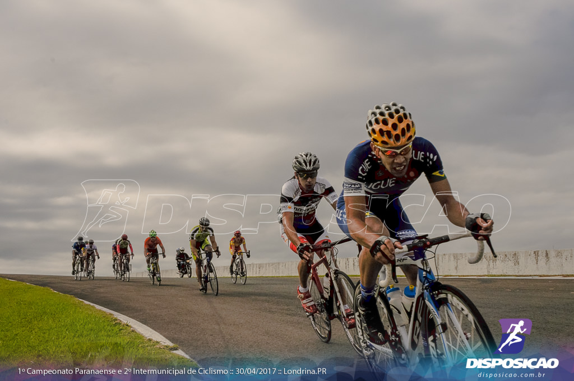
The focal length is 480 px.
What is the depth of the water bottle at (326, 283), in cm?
637.9
